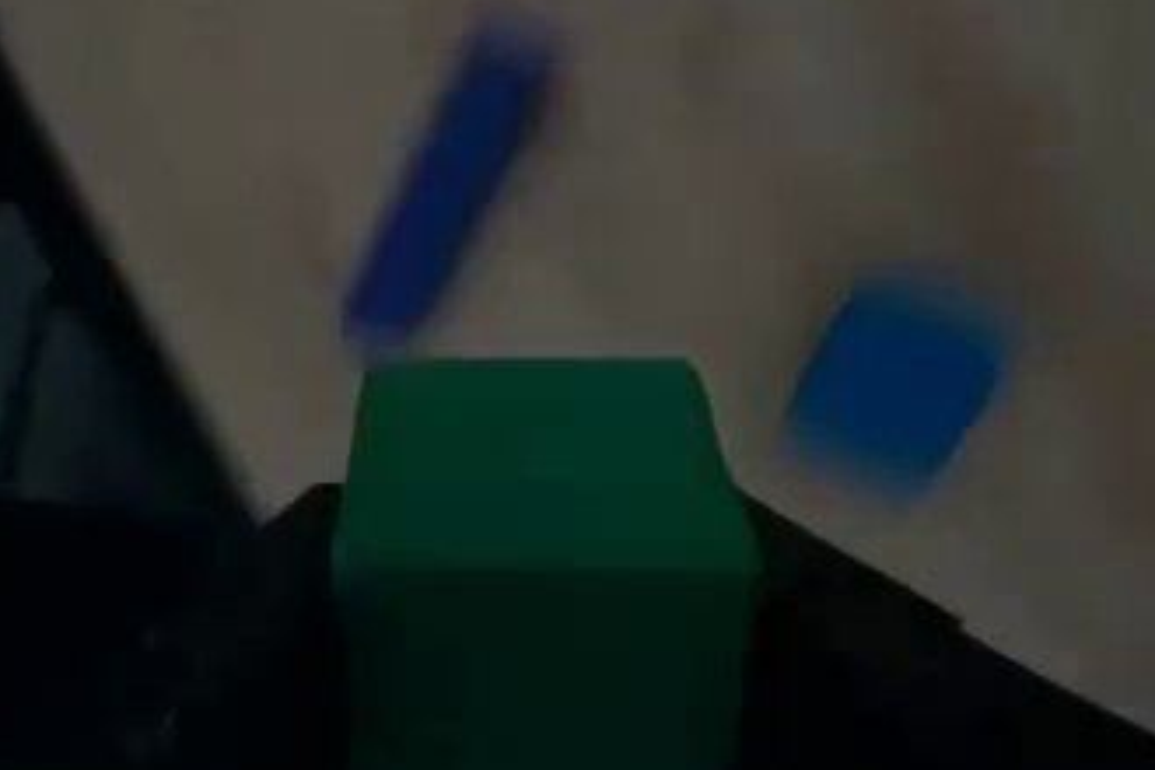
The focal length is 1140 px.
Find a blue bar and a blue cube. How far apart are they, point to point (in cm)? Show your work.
Blue bar: pixel (449, 194), depth ≈ 23.7 cm
Blue cube: pixel (897, 376), depth ≈ 20.1 cm
Offset across the image ≈ 8.6 cm
Depth offset = 23.7 - 20.1 = 3.6 cm
Total distance = √(offset across the image² + depth offset²) = √(8.6² + 3.6²) = 9.3 cm
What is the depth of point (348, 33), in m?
0.27
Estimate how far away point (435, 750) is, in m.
0.09
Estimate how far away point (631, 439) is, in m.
0.10
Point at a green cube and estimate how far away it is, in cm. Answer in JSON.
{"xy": [544, 589], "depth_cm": 8.2}
